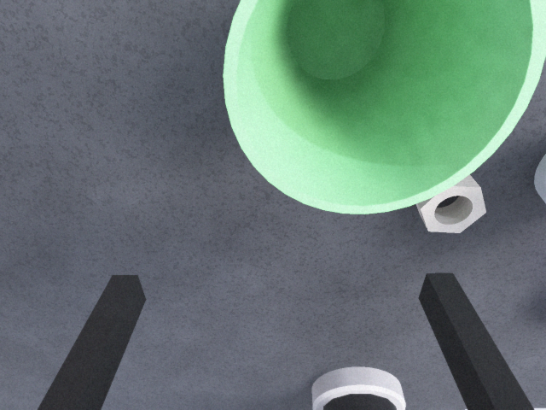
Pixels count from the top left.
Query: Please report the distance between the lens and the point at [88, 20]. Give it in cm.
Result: 15.8 cm
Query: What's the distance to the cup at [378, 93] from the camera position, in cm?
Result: 13.8 cm
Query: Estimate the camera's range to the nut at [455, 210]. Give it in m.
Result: 0.202 m
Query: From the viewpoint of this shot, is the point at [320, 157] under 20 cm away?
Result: Yes
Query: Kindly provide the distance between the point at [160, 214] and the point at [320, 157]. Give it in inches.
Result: 5.7 in
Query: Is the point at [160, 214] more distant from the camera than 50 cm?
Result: No
